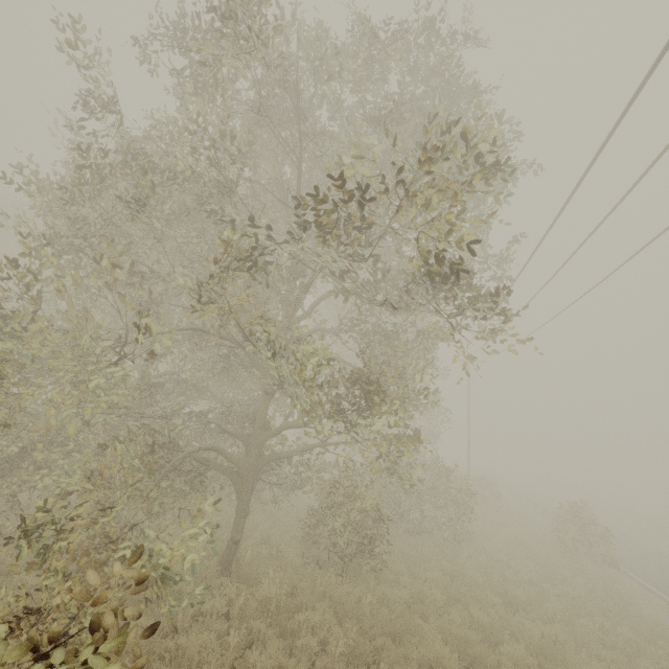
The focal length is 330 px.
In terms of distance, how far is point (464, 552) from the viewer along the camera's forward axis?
13930 mm

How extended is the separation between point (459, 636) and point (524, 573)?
686cm

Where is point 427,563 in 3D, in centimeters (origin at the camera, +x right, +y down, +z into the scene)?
(355, 879, 1282)

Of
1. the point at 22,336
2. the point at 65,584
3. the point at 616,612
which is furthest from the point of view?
the point at 616,612

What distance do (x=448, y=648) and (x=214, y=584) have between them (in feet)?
18.7

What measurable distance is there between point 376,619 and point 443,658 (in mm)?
1946

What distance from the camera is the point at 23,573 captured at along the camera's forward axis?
6828mm

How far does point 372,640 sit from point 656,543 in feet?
112

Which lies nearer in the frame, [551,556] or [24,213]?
[24,213]

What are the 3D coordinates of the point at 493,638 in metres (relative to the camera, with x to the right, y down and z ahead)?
(4.17, 7.95, 8.76)

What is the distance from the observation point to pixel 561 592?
12.1 m

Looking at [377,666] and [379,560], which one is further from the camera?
[379,560]

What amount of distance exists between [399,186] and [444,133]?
3.14 meters

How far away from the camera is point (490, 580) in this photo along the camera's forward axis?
12.3 m

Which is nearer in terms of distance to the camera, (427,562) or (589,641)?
(589,641)

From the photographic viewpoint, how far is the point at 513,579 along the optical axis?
12969mm

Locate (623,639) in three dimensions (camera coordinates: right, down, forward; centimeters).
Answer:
(826, 871, 956)

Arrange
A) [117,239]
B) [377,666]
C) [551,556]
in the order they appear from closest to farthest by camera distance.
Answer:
[377,666] → [117,239] → [551,556]

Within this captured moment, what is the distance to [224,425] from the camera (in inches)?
383

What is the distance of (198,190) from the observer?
885 centimetres

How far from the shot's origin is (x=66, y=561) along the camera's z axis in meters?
5.02
